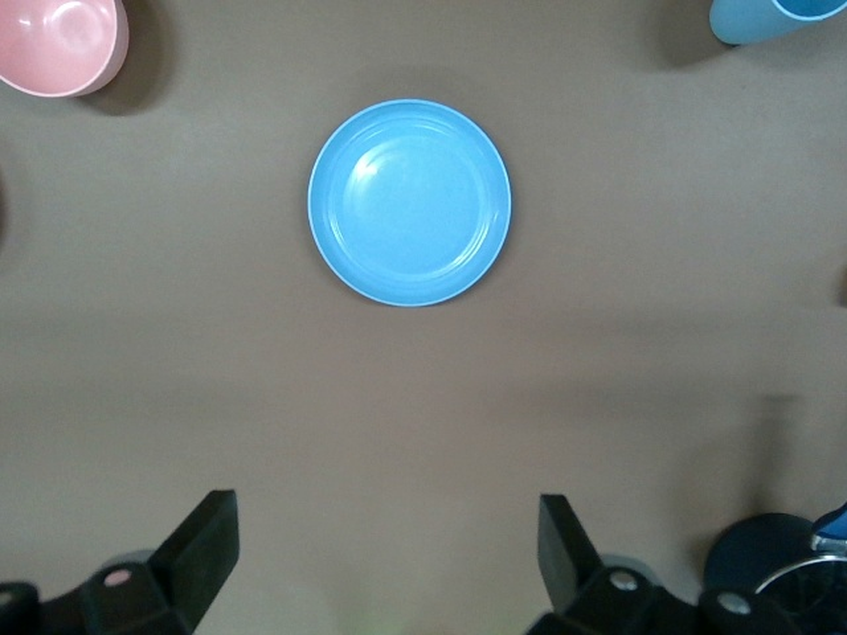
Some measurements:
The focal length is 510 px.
> What's the blue plate's width?
19.8 cm
> Give the depth of the pink bowl relative to the camera.
48.4 cm
> Not the pixel distance, the real one: how far is the blue plate at x=410, y=197 from the pink bowl at x=62, y=46?
36.0 cm
